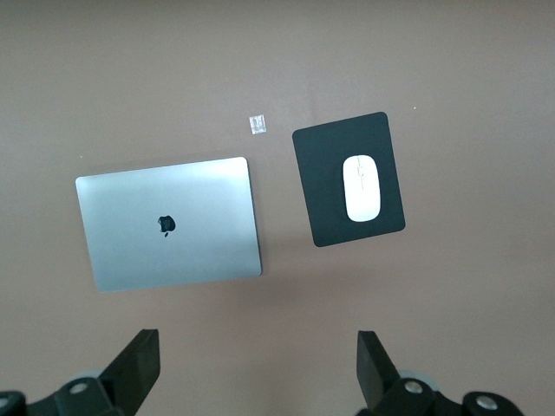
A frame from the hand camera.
What's the distance from my viewpoint to the closed silver laptop at (169,222)? (in meters) A rough figure will do.

Around 0.58m.

How far does the spot at (427,348) sit from the closed silver laptop at (169,222)? (in meters) A rough figure will do.

Approximately 0.52m.

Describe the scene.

A closed silver laptop lies on a plain beige-brown surface, with a white mouse on a dark pad to its right. A small pale scrap sits between and above them. Two black gripper fingers reach in from the bottom corners.

please estimate depth for the spot at (177,30)
(in meters) A rough figure will do.

Looks like 0.55m.

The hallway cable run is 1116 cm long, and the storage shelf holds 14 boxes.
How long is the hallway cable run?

The hallway cable run is 1116 cm long.

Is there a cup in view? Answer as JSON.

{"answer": "no"}

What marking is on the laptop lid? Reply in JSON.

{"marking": "dark apple-shaped logo"}

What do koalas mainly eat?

Eucalyptus leaves

What's the z-distance of the spot at (36,134) from the camera? (in meters) A rough figure will do.

Close to 0.58m.

